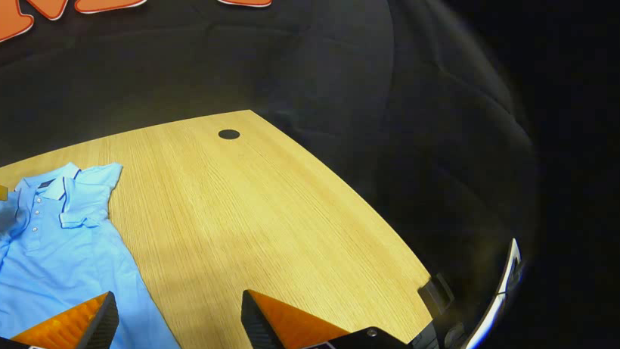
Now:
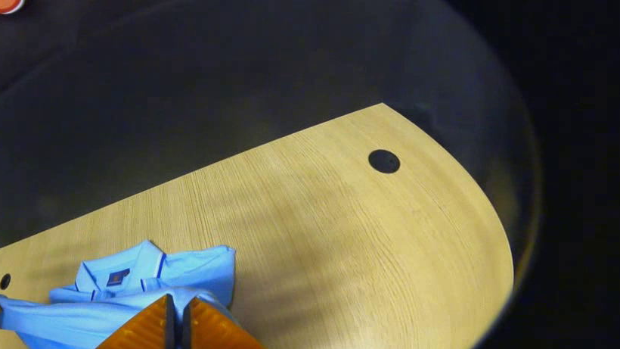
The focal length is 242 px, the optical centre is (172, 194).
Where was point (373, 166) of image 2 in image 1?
[220, 136]
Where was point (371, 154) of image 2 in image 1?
[221, 131]
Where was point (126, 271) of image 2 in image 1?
[52, 180]
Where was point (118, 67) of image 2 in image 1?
[87, 63]
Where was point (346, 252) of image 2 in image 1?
[187, 167]
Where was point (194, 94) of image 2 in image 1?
[120, 84]
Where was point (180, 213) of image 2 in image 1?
[95, 153]
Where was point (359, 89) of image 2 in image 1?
[227, 97]
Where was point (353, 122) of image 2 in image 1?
[220, 117]
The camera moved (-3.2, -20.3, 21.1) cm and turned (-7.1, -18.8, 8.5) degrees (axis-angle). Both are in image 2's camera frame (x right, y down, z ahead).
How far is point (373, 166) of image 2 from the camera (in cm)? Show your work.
Match in image 1: (220, 136)
Lens distortion: too large to triangulate
Depth by eye ≈ 25.7 cm
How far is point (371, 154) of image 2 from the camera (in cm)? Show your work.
Match in image 1: (221, 131)
Lens distortion: too large to triangulate
Depth by eye ≈ 26.9 cm
